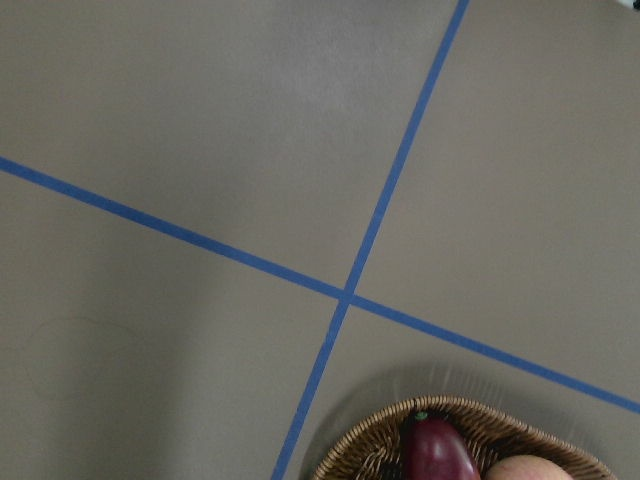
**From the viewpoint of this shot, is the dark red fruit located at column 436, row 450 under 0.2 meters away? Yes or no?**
No

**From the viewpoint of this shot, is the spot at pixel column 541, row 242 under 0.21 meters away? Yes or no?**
No

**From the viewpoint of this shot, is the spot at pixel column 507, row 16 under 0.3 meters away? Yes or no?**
No

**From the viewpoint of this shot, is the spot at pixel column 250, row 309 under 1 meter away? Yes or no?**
Yes

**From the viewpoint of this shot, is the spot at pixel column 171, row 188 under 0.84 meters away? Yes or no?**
Yes

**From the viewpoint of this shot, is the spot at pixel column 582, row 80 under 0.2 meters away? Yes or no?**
No

